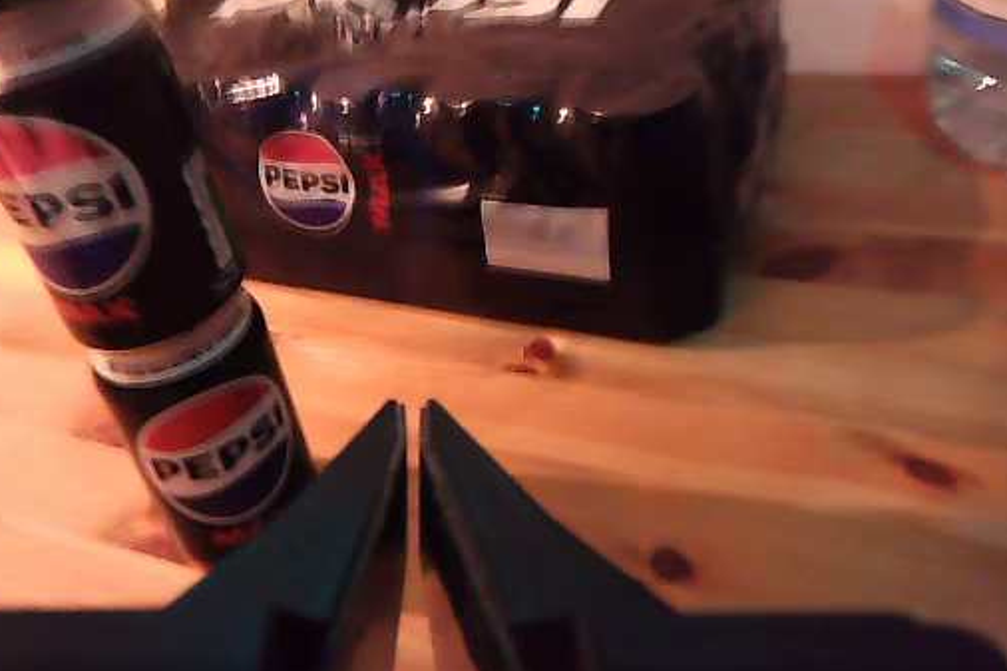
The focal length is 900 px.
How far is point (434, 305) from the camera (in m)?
0.473
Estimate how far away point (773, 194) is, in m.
0.505
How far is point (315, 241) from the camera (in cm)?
48.6
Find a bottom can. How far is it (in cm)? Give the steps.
Location: (209, 423)
Endpoints: (137, 467), (290, 399)
Size in pixels = √((290 − 137)² + (467 − 399)²) = 167 px
Real size ≈ 6.0 cm
Distance from the camera = focal length × real size / size in pixels = 900 × 6.0 / 167 = 32.3 cm
